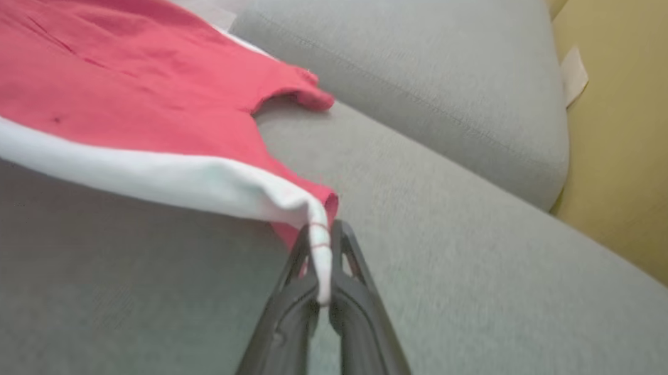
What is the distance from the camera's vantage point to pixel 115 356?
14.1 cm

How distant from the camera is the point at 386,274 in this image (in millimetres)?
213

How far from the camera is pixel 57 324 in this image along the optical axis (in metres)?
0.141

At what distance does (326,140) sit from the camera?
0.941 feet

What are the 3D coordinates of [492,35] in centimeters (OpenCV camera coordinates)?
(29.7, -28.5, 67.9)

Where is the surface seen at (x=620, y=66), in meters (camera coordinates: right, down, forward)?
(0.483, -0.205, 0.603)

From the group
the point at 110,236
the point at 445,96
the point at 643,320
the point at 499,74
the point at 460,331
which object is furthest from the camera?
the point at 499,74

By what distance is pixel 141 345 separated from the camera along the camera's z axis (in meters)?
0.146

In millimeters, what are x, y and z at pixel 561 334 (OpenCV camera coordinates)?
(153, 99, 234)

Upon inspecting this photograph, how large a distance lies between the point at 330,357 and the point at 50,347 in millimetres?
121

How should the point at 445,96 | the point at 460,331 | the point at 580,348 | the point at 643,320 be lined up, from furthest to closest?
the point at 445,96 → the point at 643,320 → the point at 580,348 → the point at 460,331

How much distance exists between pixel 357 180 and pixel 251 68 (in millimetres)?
133

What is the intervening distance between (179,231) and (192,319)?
50 millimetres

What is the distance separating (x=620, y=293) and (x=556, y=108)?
1.295 feet

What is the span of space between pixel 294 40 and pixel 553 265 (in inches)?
16.72

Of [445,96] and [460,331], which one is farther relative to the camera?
[445,96]

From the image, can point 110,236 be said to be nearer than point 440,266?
Yes

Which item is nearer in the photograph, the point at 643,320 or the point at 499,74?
the point at 643,320

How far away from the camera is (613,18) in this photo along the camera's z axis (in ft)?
2.443

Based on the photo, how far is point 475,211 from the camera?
11.66 inches

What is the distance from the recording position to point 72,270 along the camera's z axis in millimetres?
156

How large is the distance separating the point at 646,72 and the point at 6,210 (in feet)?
2.423

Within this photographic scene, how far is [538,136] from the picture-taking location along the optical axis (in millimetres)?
514
